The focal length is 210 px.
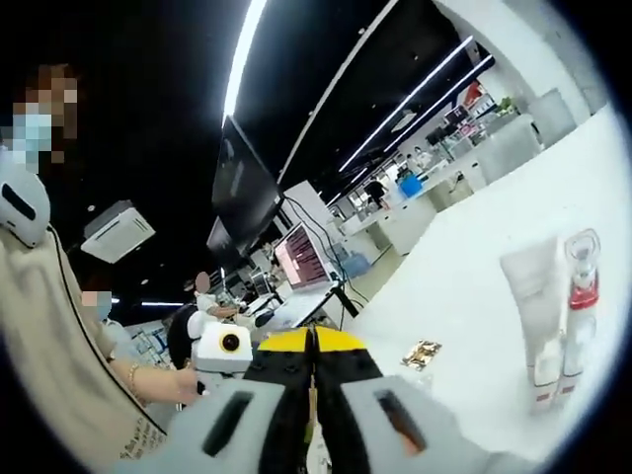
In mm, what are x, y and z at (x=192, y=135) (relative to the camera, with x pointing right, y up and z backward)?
(-1350, 1115, -1815)

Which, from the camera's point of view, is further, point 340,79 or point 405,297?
point 340,79

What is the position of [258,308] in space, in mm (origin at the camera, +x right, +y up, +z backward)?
(-402, -520, -1397)

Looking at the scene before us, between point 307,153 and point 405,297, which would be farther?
point 307,153

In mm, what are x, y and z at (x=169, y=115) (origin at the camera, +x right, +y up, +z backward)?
(-1379, 1158, -1365)

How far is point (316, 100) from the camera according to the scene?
8.477 ft

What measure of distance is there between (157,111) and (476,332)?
236.1 centimetres

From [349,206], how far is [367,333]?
449.1 centimetres

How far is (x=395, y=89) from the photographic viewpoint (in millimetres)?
3170

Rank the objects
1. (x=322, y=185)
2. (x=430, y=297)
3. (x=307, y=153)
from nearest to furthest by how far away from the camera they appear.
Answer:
(x=430, y=297) → (x=307, y=153) → (x=322, y=185)

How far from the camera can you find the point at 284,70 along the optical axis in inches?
69.34

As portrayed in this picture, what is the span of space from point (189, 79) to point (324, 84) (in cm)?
183.7

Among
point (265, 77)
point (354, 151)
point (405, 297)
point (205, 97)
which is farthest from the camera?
point (354, 151)

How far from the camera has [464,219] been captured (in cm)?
68.6

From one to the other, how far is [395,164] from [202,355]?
18.130 feet

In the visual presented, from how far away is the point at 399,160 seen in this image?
15.818ft

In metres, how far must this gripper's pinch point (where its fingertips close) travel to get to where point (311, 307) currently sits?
0.522

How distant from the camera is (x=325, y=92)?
2456 mm

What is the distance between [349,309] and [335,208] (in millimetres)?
4295

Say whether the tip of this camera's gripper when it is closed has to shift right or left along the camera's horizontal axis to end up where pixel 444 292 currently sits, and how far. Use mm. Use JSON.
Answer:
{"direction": "right", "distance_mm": 307}

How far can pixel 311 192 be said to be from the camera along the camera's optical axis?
5092 millimetres

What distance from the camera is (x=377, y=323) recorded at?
1.721ft

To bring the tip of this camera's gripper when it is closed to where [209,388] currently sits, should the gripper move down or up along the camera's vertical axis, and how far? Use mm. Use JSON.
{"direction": "down", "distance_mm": 98}

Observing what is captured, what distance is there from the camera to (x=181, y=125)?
159.0 cm

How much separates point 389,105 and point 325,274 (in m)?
4.580

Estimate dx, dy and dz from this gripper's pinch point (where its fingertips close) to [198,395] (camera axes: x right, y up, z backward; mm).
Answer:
(-169, -163, -61)

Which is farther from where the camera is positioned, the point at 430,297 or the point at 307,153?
the point at 307,153
